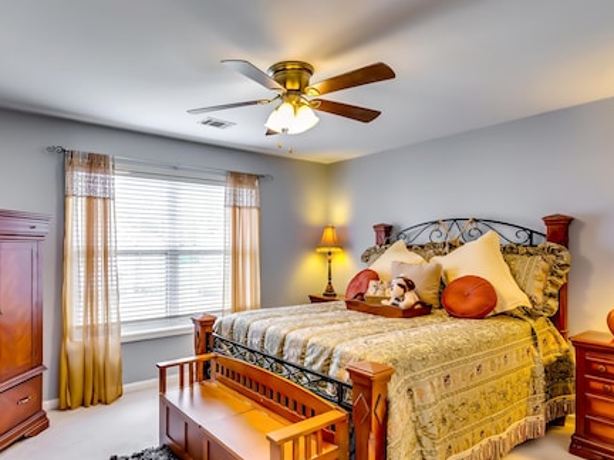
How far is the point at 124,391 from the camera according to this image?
355 centimetres

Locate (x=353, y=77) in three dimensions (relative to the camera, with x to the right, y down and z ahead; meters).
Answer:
(0.22, -0.77, 2.12)

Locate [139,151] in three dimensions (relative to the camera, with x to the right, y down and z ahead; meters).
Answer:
(-1.64, -0.77, 3.77)

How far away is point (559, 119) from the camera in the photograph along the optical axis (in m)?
3.63

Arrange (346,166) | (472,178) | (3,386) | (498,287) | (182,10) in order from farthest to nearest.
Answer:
(346,166) > (472,178) > (498,287) > (3,386) > (182,10)

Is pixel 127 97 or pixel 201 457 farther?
pixel 127 97

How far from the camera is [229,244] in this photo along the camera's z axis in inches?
173

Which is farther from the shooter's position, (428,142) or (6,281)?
(428,142)

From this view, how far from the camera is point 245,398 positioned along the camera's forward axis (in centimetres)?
252

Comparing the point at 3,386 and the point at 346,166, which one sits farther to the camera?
the point at 346,166

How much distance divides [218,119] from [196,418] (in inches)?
96.4

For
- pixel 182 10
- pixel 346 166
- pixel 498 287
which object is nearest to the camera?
pixel 182 10

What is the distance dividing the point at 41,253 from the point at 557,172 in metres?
4.21

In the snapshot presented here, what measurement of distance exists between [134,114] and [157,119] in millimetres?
215

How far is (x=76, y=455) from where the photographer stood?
2.44m

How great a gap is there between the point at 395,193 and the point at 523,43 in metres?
2.44

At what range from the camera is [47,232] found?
2.94m

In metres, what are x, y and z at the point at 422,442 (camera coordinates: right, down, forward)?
(0.58, 1.09, 2.10)

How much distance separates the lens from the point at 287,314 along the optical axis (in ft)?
10.1

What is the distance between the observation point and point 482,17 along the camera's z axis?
214 centimetres

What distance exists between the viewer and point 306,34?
2153mm

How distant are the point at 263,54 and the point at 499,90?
1.78 meters

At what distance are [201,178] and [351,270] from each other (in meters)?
2.25
